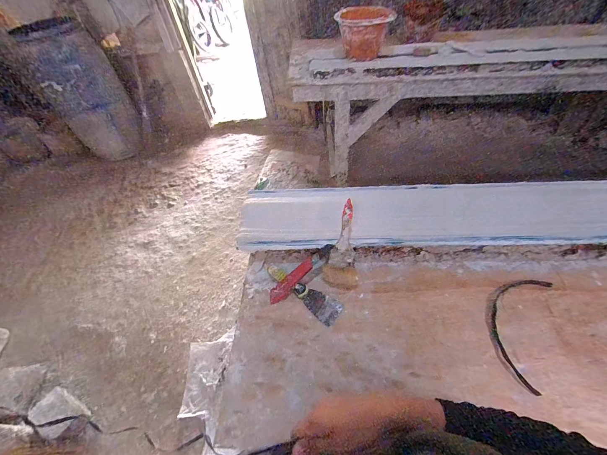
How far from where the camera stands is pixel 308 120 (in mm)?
2216

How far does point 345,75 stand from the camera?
1.278m

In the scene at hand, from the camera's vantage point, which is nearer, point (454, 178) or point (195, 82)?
point (454, 178)

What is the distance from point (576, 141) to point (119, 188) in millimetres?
3052

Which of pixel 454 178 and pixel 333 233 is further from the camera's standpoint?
pixel 454 178

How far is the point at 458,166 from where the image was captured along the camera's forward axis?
1.652 meters

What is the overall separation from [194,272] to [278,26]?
65.76 inches

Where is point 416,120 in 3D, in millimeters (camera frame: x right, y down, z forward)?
(623, -595, 1542)

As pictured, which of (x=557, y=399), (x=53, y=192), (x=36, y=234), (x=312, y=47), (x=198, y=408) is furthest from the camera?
(x=53, y=192)

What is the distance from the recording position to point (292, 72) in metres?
1.349

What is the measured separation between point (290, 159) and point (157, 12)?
127.2 cm

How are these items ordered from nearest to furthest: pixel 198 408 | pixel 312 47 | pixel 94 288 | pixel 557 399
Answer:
pixel 557 399
pixel 198 408
pixel 312 47
pixel 94 288

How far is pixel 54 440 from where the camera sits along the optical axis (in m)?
1.165

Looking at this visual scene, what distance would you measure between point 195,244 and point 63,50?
154.9cm

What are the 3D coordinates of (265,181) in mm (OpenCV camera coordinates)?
(-281, -341, 2067)

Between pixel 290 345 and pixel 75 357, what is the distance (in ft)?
4.831

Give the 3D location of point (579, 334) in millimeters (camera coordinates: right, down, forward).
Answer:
(548, 213, 554)

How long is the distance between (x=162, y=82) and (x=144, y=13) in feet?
1.398

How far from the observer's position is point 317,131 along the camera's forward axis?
7.211 ft

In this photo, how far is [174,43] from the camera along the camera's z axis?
6.459 feet

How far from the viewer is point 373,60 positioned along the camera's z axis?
1235 millimetres

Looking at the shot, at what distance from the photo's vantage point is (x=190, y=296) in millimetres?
1556

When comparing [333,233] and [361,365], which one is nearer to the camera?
[361,365]
